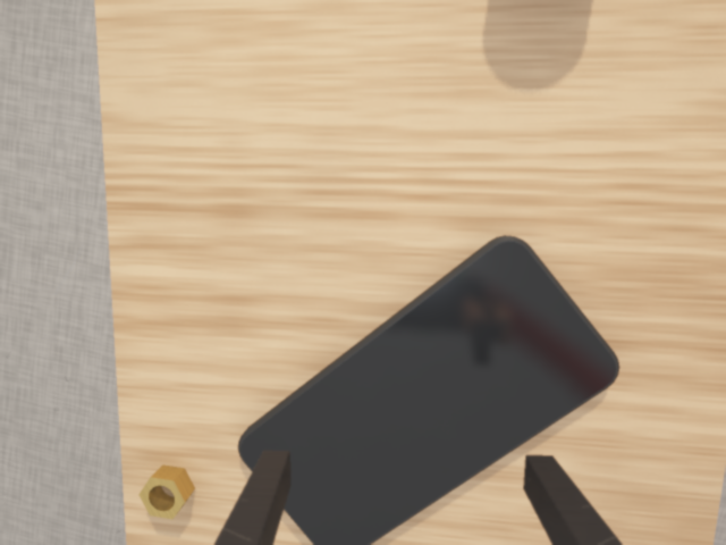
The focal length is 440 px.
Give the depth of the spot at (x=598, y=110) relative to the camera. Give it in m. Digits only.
0.167

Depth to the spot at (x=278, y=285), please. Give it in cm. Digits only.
19.0

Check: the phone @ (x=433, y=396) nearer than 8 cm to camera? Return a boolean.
False

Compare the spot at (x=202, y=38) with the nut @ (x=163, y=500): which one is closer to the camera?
spot at (x=202, y=38)

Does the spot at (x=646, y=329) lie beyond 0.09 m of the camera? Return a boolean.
True

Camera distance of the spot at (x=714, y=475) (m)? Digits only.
0.181

